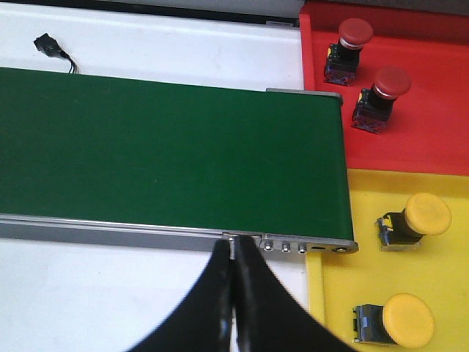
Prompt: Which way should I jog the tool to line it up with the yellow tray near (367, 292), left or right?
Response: right

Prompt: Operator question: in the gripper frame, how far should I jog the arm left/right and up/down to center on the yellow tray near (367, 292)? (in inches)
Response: right: 4.9 inches; down: 6.4 inches

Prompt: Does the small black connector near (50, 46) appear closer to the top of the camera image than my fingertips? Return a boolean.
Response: true

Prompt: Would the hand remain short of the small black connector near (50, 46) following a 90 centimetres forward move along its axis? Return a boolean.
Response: false

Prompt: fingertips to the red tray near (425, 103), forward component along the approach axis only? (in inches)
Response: 14.2 inches

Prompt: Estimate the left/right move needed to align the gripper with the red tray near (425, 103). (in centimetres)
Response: right: 23.8 centimetres

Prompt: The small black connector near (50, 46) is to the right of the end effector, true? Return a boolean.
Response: false

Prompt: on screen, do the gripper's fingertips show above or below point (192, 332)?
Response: above

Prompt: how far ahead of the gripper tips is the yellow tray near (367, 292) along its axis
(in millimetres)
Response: 185 millimetres

